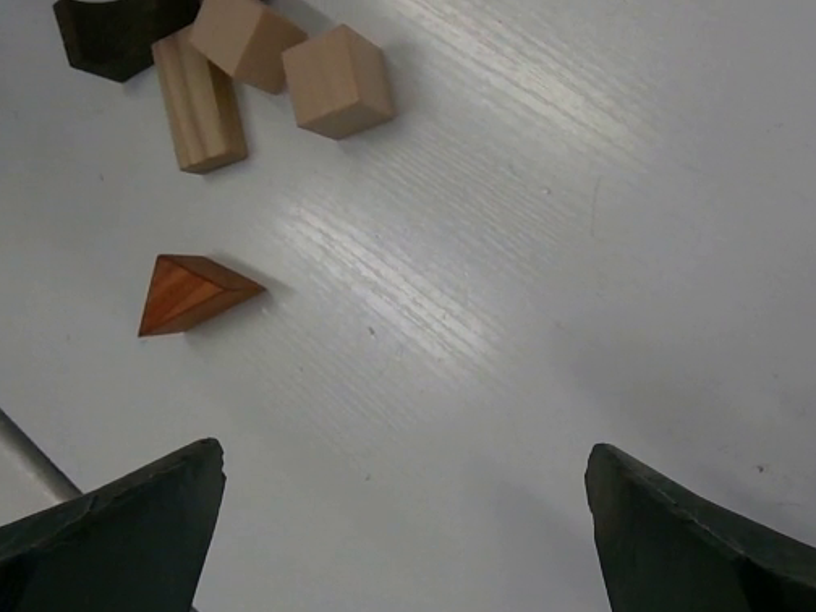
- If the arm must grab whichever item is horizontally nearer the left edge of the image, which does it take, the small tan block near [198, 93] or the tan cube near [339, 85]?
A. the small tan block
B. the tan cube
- A.
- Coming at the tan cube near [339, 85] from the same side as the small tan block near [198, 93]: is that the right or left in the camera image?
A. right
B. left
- B.
